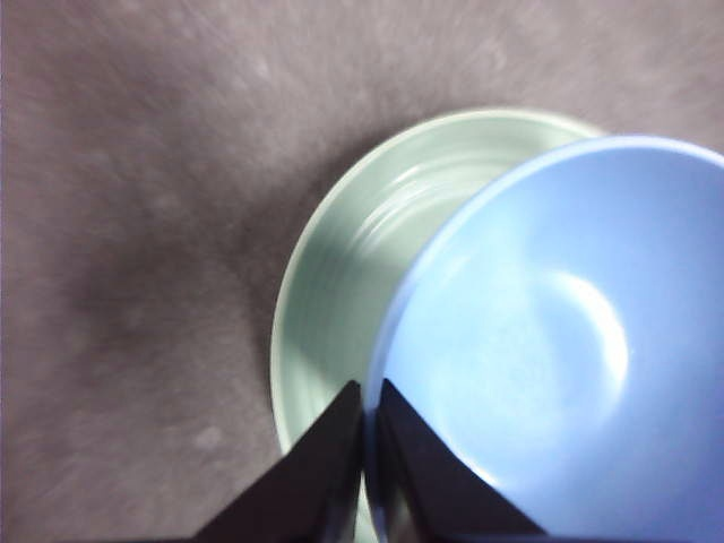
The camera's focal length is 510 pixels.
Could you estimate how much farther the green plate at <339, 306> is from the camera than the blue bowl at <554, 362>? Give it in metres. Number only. 0.027
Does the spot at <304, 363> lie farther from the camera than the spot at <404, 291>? Yes
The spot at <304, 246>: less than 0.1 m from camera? No
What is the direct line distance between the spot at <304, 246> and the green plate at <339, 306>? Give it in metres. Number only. 0.030
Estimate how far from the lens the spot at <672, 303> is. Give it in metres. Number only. 0.168
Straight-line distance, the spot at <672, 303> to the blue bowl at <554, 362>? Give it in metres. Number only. 0.042
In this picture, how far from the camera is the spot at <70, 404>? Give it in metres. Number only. 0.182
